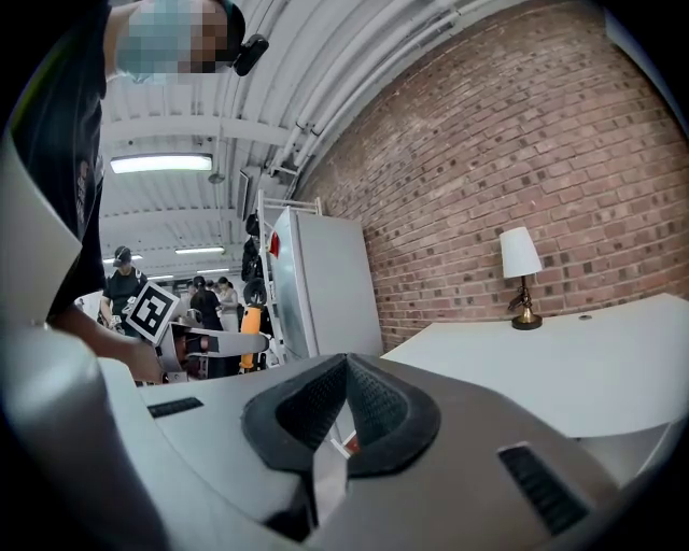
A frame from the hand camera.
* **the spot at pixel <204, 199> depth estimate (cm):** 222.1
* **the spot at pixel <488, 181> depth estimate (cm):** 56.4
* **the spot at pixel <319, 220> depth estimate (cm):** 95.8
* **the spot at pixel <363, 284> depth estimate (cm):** 108.9
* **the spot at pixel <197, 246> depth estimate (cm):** 326.0
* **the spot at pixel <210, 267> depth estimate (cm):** 371.2
